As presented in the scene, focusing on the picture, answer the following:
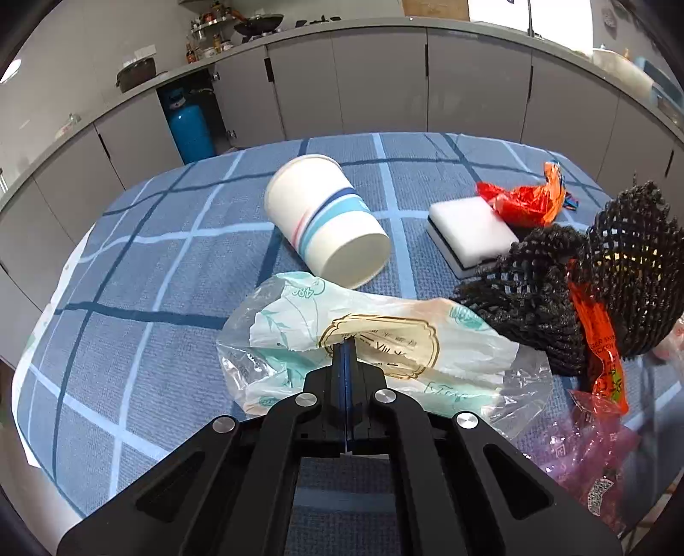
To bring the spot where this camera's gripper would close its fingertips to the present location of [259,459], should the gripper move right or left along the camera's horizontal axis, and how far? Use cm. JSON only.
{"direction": "left", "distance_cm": 1.9}

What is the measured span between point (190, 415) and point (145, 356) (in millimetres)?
69

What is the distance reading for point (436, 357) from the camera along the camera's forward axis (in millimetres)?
100

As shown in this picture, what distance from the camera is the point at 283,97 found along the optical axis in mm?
1161

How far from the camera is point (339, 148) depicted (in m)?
0.327

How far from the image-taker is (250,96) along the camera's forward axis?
1.217 meters

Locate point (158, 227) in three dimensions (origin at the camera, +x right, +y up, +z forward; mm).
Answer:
(-226, 67, 271)

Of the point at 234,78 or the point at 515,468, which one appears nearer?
the point at 515,468

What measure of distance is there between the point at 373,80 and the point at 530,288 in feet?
3.990

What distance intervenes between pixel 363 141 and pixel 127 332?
0.366 metres

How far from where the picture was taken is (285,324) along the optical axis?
11.3 centimetres

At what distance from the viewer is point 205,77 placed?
1169 millimetres

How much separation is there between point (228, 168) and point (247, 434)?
37.6cm

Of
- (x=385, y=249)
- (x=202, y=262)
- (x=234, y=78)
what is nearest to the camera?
(x=385, y=249)

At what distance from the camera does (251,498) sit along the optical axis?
39mm

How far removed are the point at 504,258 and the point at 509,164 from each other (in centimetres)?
27.0

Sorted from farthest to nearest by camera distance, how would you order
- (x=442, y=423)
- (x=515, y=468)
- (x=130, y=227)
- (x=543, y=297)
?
(x=130, y=227), (x=543, y=297), (x=442, y=423), (x=515, y=468)

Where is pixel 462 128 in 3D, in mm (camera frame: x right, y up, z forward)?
(533, 661, 912)

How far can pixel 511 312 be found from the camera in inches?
4.00

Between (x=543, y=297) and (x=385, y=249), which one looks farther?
(x=385, y=249)

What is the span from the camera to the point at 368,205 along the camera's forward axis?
0.779 feet

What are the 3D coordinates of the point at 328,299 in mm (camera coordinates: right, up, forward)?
(-5, -8, 118)

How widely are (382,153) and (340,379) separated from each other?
0.295 m

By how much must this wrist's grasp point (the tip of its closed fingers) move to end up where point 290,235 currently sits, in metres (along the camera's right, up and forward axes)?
(-0.031, 0.064, 0.034)

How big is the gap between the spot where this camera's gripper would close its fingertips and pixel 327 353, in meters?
0.022

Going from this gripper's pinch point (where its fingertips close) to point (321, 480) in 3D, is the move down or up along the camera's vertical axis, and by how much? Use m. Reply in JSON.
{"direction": "down", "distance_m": 0.066}

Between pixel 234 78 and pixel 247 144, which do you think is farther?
pixel 247 144
